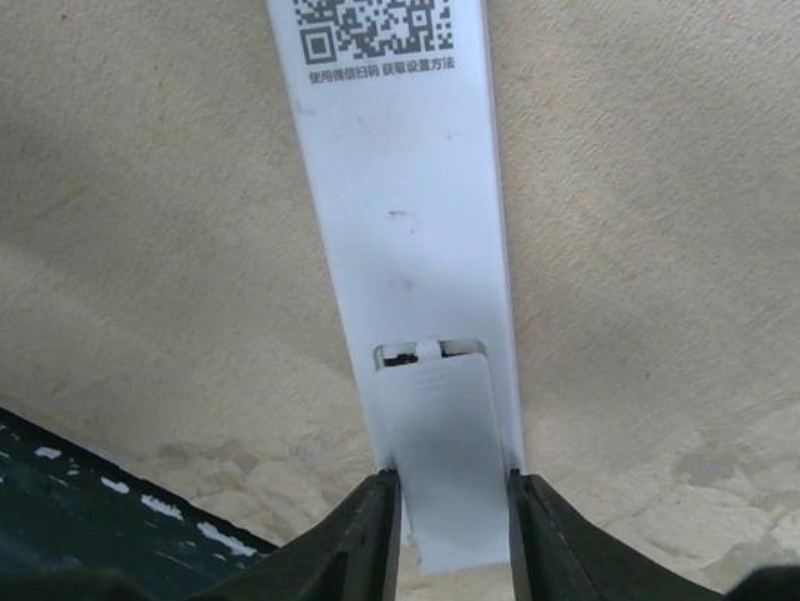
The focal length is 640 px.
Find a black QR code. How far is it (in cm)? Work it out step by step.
Pixel: (349, 28)
Opposite edges: (301, 32), (452, 32)
Size in the image = 452 − 301 = 151 px
True size ≈ 2.5 cm
Depth = focal length × true size ÷ size in the image = 640 × 2.5 ÷ 151 = 10.6 cm
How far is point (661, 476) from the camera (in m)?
0.178
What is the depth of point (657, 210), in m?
0.139
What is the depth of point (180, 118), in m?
0.134
